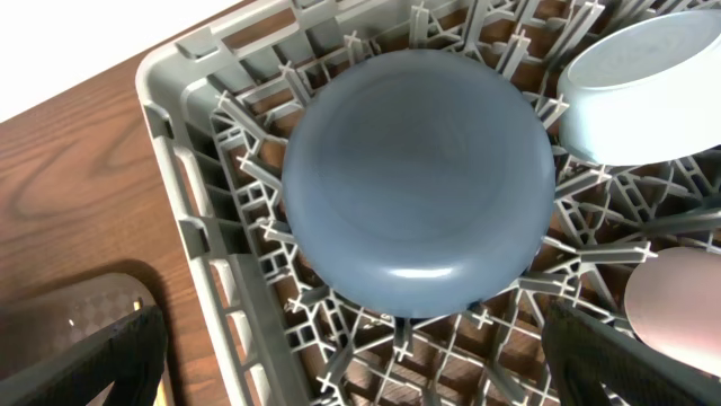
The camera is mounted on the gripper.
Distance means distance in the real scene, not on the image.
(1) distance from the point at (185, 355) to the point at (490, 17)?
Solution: About 420 mm apart.
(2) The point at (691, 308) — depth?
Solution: Somewhere near 216 mm.
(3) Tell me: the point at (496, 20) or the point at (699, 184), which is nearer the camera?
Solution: The point at (699, 184) is nearer the lens.
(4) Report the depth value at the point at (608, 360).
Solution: Roughly 65 mm from the viewpoint.
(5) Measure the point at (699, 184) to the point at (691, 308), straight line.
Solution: About 130 mm apart.
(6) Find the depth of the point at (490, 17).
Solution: Looks like 335 mm.
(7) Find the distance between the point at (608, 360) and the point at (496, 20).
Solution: Close to 349 mm.
